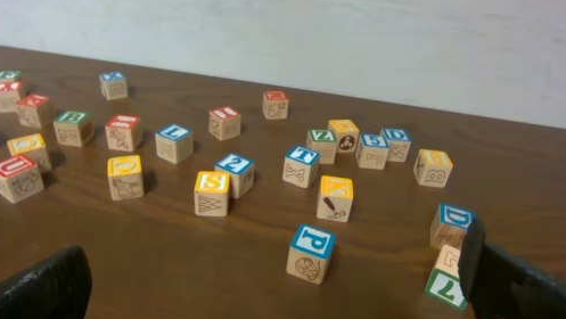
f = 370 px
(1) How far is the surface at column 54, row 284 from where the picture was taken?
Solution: Around 7.8 cm.
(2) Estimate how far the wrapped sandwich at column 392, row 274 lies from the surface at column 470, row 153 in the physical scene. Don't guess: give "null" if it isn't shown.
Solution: null
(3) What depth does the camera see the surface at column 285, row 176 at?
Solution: Around 40.1 cm.
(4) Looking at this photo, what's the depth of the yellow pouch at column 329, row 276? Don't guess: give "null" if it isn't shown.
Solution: null
